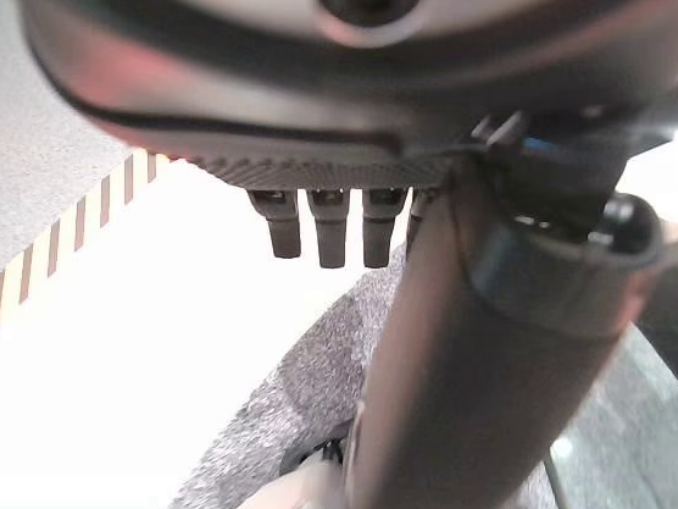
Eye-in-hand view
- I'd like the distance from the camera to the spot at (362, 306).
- about 58.9 cm
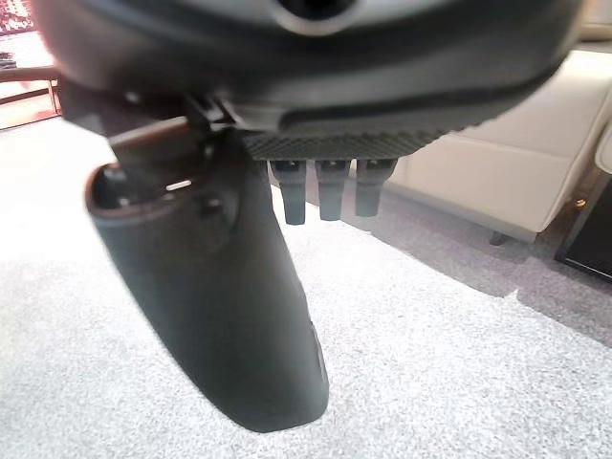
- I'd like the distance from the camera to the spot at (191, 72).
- about 4.8 cm
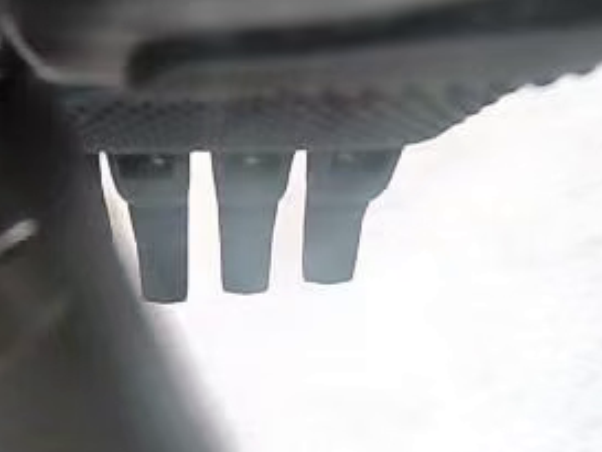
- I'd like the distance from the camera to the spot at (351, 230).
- about 11.9 cm
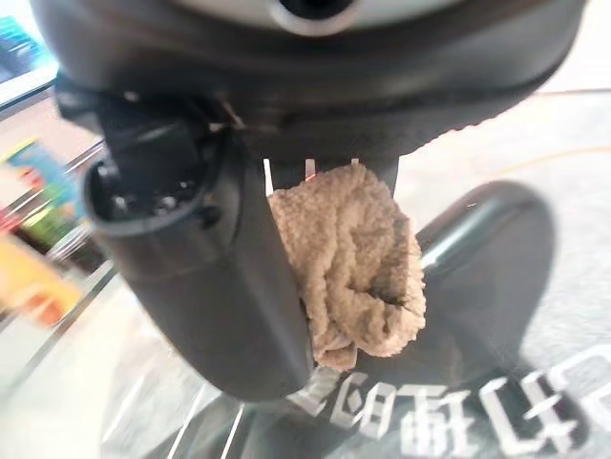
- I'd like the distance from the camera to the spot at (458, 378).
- about 12.1 cm
